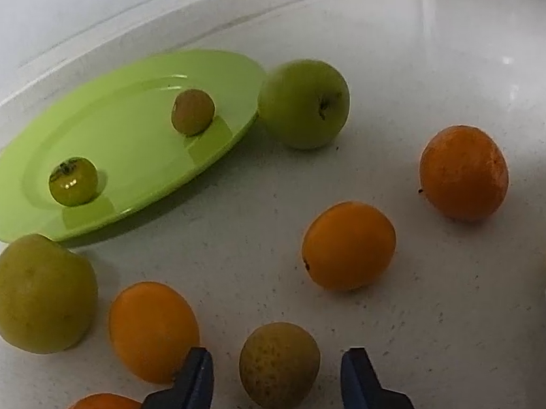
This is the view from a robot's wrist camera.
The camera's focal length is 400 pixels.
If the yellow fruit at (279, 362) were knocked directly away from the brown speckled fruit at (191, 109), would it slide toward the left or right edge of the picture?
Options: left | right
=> right
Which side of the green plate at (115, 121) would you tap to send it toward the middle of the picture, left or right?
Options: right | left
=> left
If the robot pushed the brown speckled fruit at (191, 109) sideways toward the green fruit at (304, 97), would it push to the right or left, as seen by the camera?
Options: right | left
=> right
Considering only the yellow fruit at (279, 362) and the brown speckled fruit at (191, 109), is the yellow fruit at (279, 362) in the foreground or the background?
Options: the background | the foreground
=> the foreground
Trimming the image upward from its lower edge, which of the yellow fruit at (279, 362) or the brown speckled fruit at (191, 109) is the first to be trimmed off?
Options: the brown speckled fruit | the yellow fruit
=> the yellow fruit
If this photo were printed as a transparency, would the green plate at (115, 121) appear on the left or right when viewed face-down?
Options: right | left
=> right
